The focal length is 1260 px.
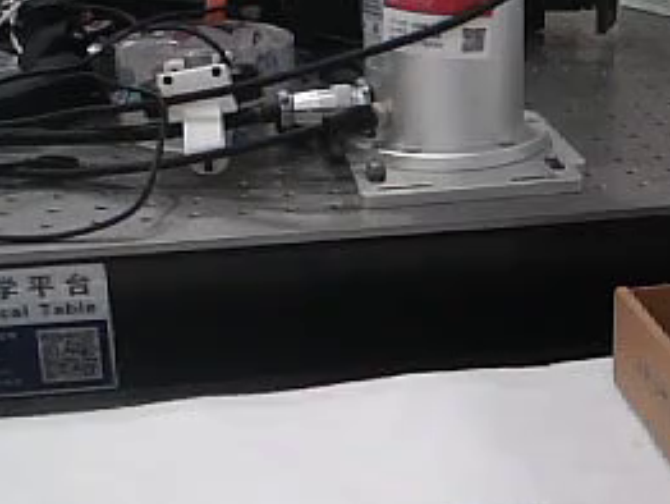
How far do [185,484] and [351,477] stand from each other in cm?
5.3

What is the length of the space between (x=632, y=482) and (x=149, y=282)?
22.1 cm

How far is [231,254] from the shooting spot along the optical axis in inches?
20.89

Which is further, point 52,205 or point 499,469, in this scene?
point 52,205

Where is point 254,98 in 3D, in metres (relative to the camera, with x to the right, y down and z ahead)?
(-0.042, -0.081, 0.676)

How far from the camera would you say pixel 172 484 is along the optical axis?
421 millimetres

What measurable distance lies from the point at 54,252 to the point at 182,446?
0.130m

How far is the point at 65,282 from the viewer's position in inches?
20.74

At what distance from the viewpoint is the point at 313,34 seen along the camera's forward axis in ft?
2.476

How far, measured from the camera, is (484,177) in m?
0.608

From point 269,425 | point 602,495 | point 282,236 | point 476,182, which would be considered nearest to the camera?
point 602,495

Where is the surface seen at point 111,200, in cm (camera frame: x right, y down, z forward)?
(-9.9, -2.3, 58.5)

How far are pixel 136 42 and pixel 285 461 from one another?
32.7 cm

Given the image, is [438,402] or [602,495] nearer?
[602,495]

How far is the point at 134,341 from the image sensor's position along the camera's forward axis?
53.9cm

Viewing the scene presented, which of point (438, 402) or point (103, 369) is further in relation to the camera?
point (103, 369)

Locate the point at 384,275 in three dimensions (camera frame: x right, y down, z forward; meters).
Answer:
(0.021, 0.010, 0.541)

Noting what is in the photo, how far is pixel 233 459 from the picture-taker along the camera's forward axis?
0.429 metres

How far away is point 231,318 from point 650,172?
0.228 meters

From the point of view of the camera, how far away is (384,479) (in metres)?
0.416

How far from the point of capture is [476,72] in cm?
60.1

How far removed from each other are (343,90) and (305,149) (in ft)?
0.193

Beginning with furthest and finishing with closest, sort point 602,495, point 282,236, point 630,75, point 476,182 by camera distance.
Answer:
point 630,75 > point 476,182 > point 282,236 > point 602,495
